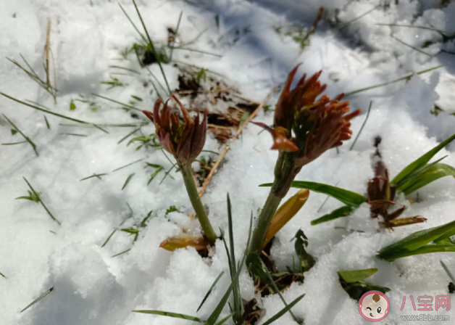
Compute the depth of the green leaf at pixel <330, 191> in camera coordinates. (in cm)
roughly 27.9 cm

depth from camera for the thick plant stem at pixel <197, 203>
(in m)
roughly 0.264 m

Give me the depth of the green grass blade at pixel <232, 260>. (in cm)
roughly 23.9 cm

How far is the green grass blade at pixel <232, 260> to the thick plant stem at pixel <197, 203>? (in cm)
roughly 4.7 cm

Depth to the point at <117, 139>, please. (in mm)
roughly 371 mm

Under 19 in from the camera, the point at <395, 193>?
yes

